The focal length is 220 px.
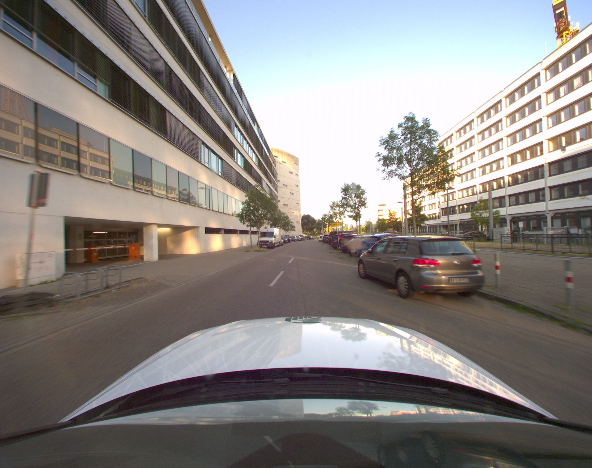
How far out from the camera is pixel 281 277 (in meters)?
8.14

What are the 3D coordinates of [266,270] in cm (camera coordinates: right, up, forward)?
(-150, -167, 980)

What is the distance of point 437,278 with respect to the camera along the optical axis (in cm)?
462

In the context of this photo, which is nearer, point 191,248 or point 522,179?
point 191,248

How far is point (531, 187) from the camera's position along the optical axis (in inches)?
1258

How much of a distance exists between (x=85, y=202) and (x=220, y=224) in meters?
14.0

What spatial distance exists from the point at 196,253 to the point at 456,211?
5345 centimetres

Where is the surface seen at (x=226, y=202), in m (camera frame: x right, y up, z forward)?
(-8.39, 3.45, 25.25)

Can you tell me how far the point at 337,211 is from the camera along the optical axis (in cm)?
3714

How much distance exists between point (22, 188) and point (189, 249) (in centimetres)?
1214

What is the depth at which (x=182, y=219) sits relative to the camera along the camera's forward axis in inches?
653

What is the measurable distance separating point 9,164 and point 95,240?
10249 mm

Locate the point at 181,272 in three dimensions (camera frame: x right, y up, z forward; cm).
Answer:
(-501, -166, 934)

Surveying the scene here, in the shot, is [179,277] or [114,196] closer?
[179,277]

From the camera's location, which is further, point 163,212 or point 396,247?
point 163,212

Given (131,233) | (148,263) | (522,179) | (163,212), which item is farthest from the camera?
(522,179)

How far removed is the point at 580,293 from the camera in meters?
4.55

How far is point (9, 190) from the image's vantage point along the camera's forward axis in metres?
7.02

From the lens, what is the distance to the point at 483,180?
40.7 meters

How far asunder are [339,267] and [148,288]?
730 centimetres

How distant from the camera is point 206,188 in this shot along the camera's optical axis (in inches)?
807

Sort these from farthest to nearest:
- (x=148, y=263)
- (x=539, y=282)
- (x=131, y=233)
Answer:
(x=131, y=233) → (x=148, y=263) → (x=539, y=282)

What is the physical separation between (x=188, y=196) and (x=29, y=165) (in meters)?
9.81
